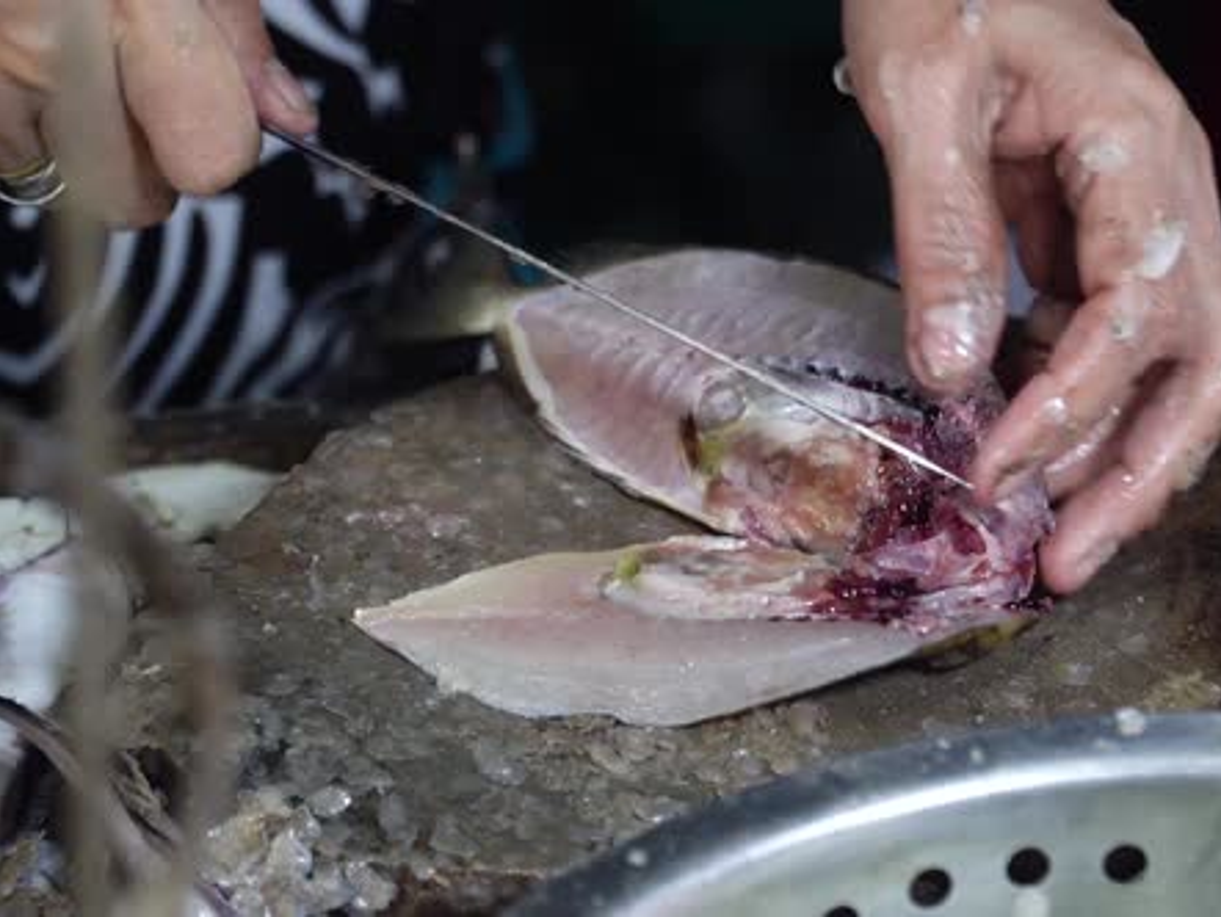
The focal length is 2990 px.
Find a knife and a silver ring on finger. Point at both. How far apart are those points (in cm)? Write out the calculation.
Knife: pixel (606, 299), depth ≈ 65.9 cm
Silver ring on finger: pixel (17, 180), depth ≈ 63.5 cm
Offset across the image ≈ 12.7 cm
Depth offset = 65.9 - 63.5 = 2.4 cm
Total distance = sqrt(offset across the image^2 + depth offset^2) = sqrt(12.7^2 + 2.4^2) = 12.9 cm
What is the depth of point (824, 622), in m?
0.607
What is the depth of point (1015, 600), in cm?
61.6
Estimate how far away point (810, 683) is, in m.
0.596
